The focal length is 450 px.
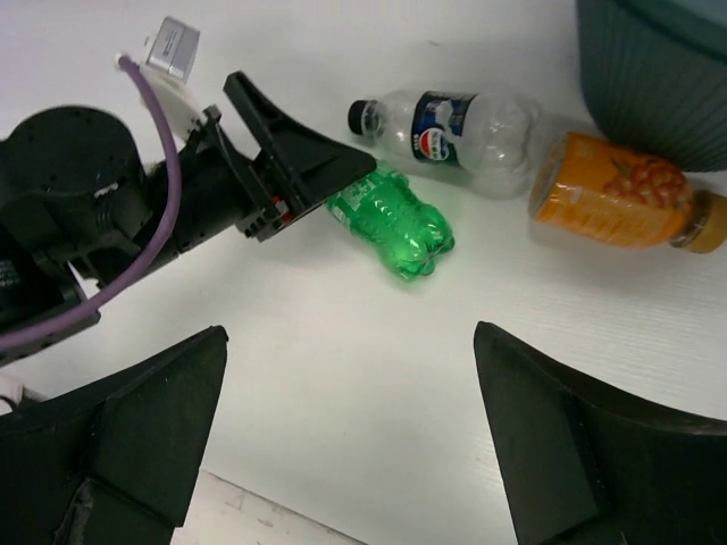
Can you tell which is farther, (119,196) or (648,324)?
(648,324)

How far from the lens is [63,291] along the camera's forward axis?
0.246 metres

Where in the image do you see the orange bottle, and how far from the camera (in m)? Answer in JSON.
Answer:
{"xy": [619, 193], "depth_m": 0.270}

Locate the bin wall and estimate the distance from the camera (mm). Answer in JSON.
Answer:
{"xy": [659, 80], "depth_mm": 183}

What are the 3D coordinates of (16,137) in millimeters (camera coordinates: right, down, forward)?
(-164, -65, 208)

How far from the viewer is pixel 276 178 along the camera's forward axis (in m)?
0.296

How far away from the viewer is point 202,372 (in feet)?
0.421

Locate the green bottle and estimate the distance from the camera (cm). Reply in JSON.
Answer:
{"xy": [392, 221], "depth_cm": 33.9}

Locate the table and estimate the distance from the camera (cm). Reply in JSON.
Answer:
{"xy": [353, 432], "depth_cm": 41.1}

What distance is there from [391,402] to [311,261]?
149 millimetres

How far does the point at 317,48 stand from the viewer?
424 millimetres

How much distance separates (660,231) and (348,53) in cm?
29.9

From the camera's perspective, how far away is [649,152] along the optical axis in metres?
0.284

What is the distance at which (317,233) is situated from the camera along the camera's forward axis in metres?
0.425

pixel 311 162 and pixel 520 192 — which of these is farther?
pixel 520 192

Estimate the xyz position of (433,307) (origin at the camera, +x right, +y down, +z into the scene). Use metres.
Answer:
(0.057, 0.026, 0.382)

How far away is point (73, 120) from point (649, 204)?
32.1 cm

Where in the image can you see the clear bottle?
[454, 124]

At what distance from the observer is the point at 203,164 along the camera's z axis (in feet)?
0.947

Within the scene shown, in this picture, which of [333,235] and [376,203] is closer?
[376,203]

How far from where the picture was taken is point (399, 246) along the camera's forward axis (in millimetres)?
342
